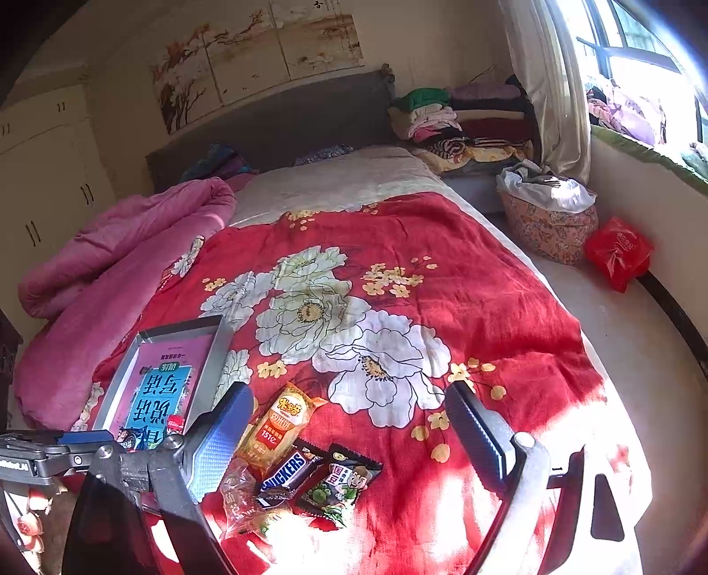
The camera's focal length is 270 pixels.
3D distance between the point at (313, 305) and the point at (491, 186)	1386 millimeters
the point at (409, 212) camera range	573 millimeters
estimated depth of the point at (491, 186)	1256 millimeters
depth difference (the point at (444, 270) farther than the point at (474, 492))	214 millimeters
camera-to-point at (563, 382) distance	212 millimeters
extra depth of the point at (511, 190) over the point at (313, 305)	678 millimeters
